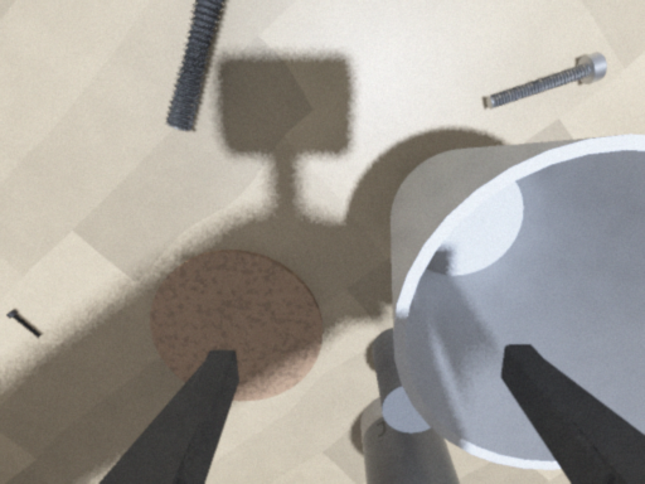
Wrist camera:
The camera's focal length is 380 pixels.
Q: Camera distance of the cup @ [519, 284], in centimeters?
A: 16.8 cm
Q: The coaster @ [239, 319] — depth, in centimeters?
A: 20.2 cm
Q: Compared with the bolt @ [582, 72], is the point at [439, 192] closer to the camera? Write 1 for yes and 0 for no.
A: 1
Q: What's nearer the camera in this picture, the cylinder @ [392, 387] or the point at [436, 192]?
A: the point at [436, 192]
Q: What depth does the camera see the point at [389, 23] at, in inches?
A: 6.2 in
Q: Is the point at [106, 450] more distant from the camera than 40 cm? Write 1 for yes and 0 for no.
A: 0
